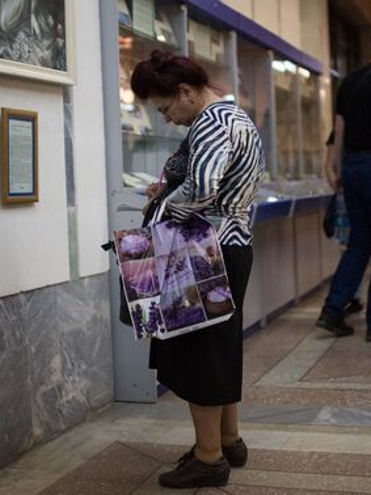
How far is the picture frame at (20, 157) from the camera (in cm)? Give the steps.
Endpoints: (18, 109), (19, 204)
Physical size ≈ 36.3 cm
Size in pixels = √((19 − 18)² + (204 − 109)²) = 95 px
Focal length ≈ 880 px
Depth = focal length × physical size ÷ size in pixels = 880 × 36.3 ÷ 95 = 336.3 cm
